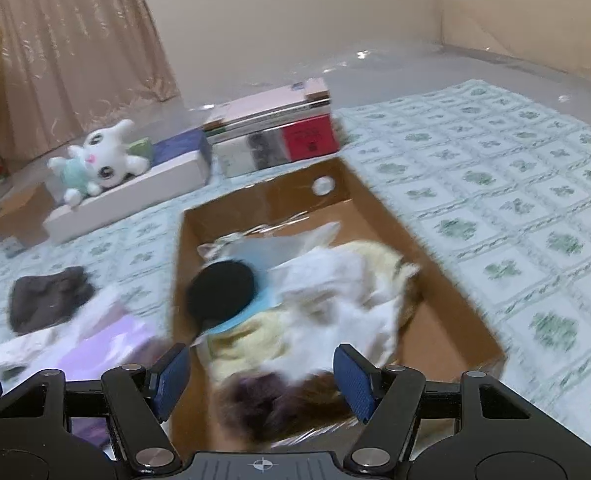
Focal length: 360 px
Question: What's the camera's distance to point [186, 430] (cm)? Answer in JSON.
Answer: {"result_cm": 21.6}

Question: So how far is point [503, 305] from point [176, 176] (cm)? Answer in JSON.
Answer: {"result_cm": 55.1}

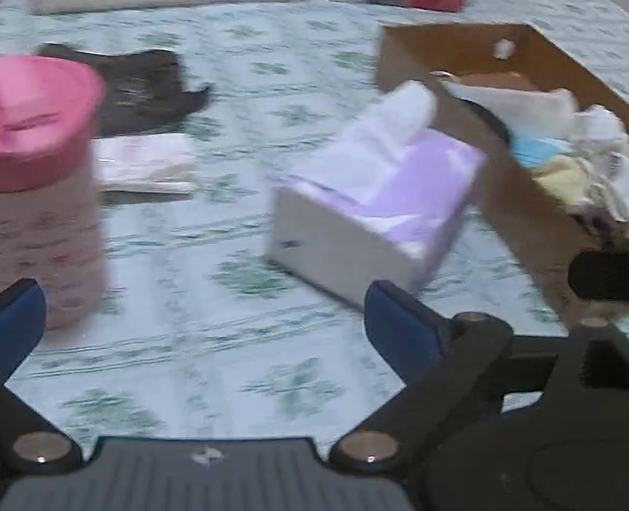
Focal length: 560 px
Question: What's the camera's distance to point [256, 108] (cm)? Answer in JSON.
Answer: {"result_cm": 48.8}

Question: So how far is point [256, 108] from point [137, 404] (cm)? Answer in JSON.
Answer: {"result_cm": 30.2}

